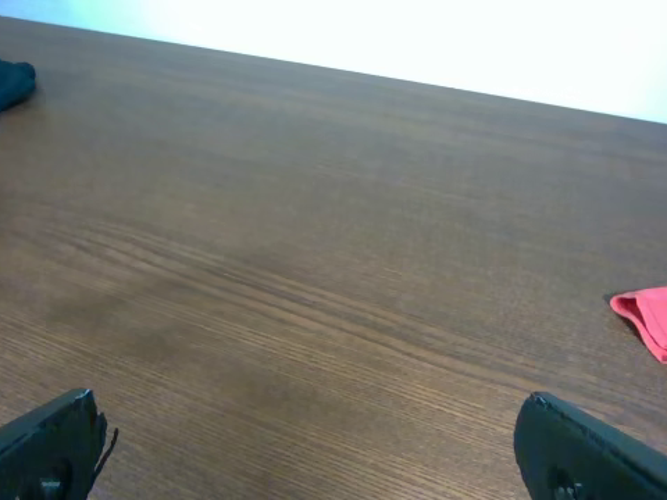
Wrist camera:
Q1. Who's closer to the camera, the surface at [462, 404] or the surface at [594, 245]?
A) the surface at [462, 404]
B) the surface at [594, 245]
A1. A)

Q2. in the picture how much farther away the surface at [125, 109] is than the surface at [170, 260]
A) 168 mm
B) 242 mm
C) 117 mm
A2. A)

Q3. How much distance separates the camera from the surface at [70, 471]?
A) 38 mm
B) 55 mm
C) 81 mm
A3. C)

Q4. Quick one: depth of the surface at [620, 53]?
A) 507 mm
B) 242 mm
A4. A)

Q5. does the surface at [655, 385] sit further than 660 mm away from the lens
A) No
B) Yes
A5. A)

